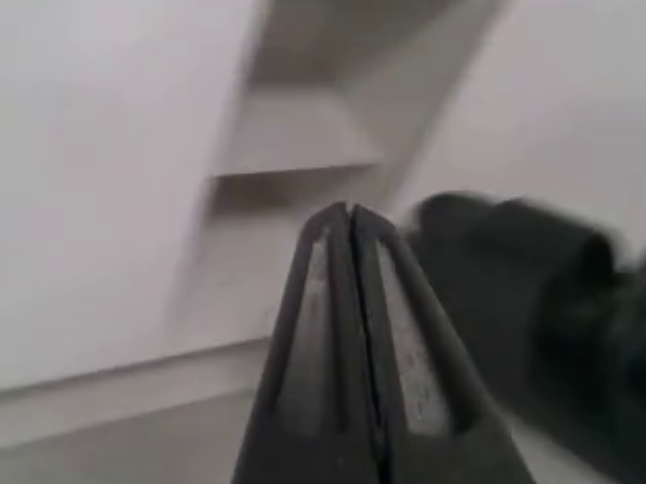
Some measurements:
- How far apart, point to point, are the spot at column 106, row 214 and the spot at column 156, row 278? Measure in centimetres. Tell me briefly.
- Close to 8.4 cm.
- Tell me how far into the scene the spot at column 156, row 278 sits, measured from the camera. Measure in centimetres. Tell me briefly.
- It's about 50.4 cm away.
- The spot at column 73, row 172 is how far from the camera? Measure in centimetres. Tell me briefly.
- Depth: 40.1 cm.
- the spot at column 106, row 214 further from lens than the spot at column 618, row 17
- no
